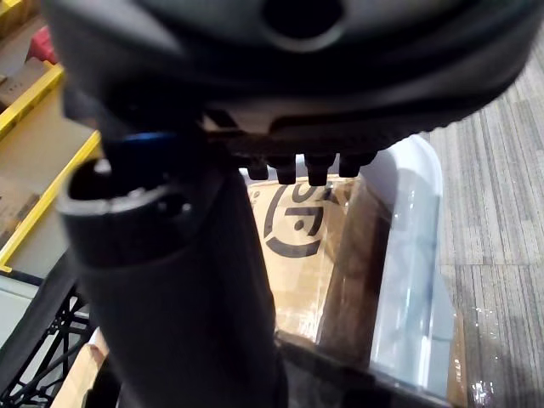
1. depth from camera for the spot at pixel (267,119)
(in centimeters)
5.5 centimeters
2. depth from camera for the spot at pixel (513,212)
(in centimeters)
63.1 centimeters
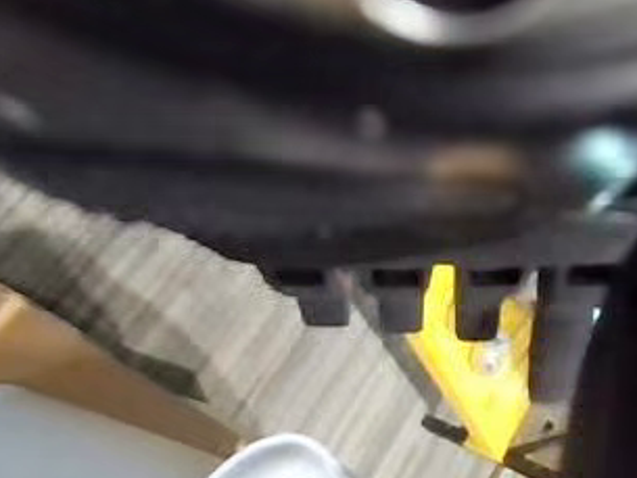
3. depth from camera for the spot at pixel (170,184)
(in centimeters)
6.3 centimeters
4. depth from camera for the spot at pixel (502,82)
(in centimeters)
5.1 centimeters
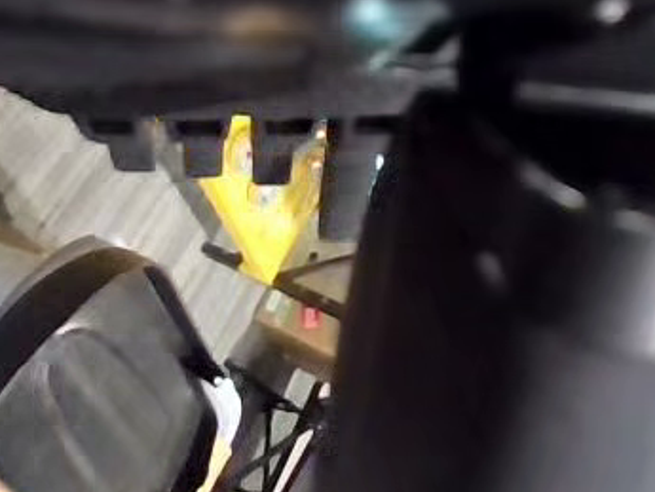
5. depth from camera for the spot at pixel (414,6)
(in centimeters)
5.2 centimeters
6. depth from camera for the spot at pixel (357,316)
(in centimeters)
6.5 centimeters
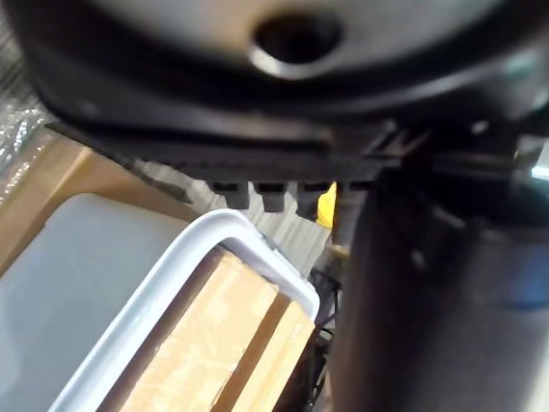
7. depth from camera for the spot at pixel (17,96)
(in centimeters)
55.6 centimeters
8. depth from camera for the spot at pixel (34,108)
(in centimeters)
57.9 centimeters
